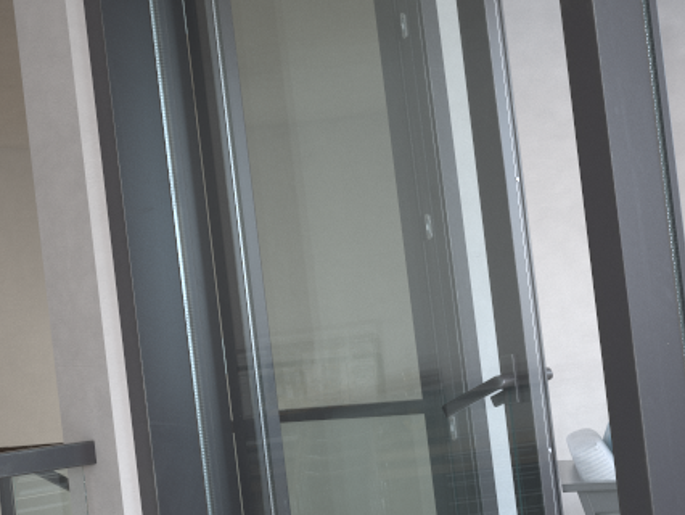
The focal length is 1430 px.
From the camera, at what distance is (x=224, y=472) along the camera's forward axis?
2.96 m

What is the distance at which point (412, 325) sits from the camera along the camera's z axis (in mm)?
2551

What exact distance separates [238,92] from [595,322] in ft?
3.22

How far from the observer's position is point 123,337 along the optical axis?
9.82ft

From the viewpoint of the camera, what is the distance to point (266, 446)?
2862mm

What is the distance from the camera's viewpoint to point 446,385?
2495 mm

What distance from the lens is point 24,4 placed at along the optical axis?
3.14 meters

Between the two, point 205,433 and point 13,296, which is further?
point 13,296

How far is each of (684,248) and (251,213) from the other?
1.02 m

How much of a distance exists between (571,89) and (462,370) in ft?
1.90

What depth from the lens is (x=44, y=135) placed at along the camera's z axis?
10.2 feet

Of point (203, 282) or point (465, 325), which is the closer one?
point (465, 325)

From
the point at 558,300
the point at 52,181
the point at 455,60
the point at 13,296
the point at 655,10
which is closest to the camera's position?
the point at 655,10

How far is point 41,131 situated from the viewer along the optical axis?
3.11 m

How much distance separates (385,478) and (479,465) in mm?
239

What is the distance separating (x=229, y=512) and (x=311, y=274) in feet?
1.86

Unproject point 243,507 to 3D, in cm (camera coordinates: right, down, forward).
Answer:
(-20, 51, 292)

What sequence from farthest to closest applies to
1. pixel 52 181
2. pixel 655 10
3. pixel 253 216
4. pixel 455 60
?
pixel 52 181, pixel 253 216, pixel 455 60, pixel 655 10

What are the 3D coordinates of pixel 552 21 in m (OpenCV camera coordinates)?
(0.34, -0.38, 2.30)

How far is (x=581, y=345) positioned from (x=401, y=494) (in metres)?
0.51

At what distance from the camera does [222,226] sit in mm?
2940

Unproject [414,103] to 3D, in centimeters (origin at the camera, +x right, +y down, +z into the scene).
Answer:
(13, -27, 253)

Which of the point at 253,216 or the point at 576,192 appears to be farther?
the point at 253,216
